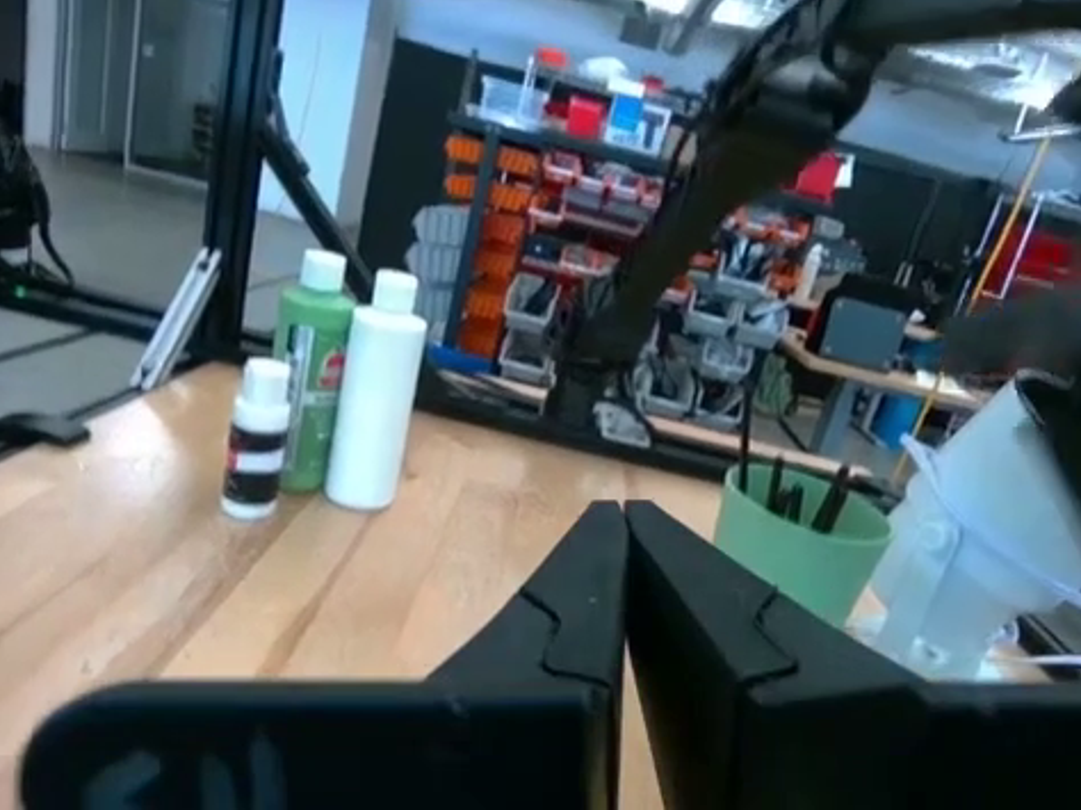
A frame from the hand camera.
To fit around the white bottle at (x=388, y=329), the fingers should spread 48 mm.
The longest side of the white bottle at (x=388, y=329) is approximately 164 mm.
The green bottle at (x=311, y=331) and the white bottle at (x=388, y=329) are 48 mm apart.
